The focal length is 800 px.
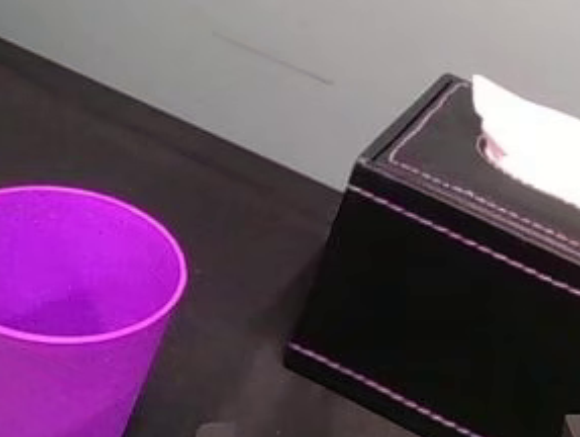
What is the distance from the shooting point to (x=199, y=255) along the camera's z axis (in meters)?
0.361

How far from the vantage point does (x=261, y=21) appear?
27.70 inches

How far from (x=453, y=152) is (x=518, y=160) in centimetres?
2.6

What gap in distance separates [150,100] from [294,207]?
409 millimetres

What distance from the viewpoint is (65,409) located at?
0.642 feet

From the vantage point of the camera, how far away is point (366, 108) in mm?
696

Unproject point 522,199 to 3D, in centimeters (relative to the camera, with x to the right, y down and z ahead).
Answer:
(8.2, -0.7, 27.6)

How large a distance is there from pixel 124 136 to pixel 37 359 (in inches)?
10.27

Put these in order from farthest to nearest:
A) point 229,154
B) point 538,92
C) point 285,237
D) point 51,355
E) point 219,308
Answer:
point 538,92 > point 229,154 > point 285,237 > point 219,308 > point 51,355

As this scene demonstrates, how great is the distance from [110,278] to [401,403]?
0.403 feet

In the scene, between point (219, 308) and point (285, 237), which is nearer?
point (219, 308)

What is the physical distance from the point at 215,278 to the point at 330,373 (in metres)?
0.073

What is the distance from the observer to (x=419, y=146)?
0.287 metres

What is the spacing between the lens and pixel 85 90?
461 mm

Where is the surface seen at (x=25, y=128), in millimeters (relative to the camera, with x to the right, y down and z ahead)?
(-133, -46, 410)

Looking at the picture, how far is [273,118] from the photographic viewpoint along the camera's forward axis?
739 mm

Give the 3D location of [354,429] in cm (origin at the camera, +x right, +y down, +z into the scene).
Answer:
(2.4, 7.8, 29.6)

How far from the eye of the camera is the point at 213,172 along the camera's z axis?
0.423 metres

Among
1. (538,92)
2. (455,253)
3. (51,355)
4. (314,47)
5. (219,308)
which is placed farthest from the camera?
(314,47)

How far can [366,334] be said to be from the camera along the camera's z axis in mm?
292

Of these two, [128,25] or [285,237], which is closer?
[285,237]

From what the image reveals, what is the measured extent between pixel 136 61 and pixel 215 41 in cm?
9.0
